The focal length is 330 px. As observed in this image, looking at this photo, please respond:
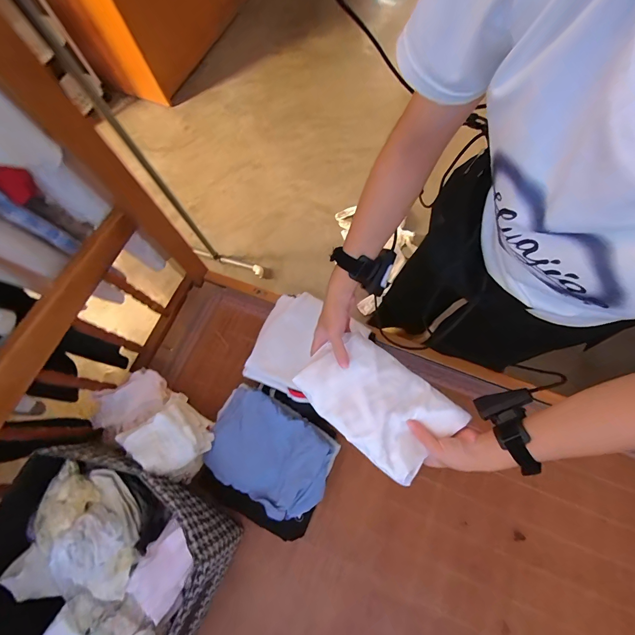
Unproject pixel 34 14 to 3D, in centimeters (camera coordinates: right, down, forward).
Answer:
(-115.3, -123.3, 134.1)

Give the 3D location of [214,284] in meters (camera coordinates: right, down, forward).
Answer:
(-0.285, -0.091, 0.914)

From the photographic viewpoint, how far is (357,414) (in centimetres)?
45.4

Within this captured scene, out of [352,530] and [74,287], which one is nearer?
[74,287]

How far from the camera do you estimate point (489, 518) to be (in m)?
0.701

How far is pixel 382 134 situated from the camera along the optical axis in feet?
5.022

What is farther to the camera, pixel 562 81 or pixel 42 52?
pixel 42 52

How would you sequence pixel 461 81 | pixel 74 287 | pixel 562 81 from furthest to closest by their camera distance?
pixel 74 287 → pixel 461 81 → pixel 562 81

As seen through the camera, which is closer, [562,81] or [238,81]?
[562,81]

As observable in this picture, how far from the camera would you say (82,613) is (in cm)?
58.5

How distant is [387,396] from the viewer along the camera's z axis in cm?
46.5

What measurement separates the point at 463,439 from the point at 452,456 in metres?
0.030

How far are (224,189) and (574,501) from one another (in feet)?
5.120

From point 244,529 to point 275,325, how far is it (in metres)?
0.441

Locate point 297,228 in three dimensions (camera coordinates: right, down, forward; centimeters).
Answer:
(-8.5, -38.0, 140.5)

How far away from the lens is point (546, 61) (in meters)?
0.189

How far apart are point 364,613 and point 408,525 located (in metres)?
0.186

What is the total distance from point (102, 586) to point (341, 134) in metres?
1.748

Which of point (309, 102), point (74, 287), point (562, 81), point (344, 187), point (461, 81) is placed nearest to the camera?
point (562, 81)

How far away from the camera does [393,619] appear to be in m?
0.662

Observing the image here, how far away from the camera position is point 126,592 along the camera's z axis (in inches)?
24.16

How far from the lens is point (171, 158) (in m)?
1.629

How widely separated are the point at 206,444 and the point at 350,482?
33.2 cm
